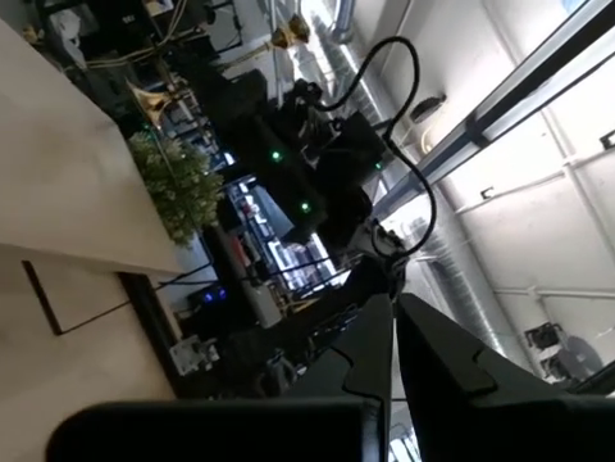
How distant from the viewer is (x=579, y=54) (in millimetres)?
1448

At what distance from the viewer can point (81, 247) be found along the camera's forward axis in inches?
9.43

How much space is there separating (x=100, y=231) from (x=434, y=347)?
0.843 ft

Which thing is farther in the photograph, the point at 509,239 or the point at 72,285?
the point at 509,239

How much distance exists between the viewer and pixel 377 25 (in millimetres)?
3986

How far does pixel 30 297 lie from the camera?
1.438 ft

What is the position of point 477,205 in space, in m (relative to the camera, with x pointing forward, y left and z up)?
(3.706, -1.577, 0.231)

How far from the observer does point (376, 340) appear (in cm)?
7.6

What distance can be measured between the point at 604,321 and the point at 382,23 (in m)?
3.244

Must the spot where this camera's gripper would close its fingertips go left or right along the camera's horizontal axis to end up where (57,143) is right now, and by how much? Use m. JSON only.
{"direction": "left", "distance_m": 0.181}

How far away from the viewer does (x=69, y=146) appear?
300 millimetres

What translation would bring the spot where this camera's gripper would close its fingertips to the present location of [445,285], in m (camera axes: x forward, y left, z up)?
(3.984, -1.382, -0.535)

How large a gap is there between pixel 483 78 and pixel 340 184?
3.049 metres

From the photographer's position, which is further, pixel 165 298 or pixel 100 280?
pixel 165 298

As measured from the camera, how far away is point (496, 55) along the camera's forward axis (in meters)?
2.780

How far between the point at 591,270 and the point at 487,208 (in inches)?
42.03

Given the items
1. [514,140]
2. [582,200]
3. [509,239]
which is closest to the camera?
[582,200]

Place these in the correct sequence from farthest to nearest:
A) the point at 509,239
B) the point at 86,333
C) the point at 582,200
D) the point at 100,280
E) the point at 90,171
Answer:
1. the point at 509,239
2. the point at 582,200
3. the point at 100,280
4. the point at 86,333
5. the point at 90,171

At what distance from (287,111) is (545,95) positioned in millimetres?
1770

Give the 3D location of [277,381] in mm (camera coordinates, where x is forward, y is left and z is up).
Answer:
(747, 52, -269)

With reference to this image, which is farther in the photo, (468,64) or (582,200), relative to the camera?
(468,64)

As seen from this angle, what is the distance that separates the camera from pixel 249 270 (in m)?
1.124

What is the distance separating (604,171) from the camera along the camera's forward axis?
2328mm

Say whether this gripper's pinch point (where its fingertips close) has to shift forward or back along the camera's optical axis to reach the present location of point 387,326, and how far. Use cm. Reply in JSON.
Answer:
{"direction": "back", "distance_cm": 2.5}

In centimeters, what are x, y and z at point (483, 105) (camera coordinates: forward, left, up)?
(219.1, -96.9, 68.7)

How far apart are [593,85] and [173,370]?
262.5 centimetres

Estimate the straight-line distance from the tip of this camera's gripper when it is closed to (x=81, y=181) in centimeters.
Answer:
25.4
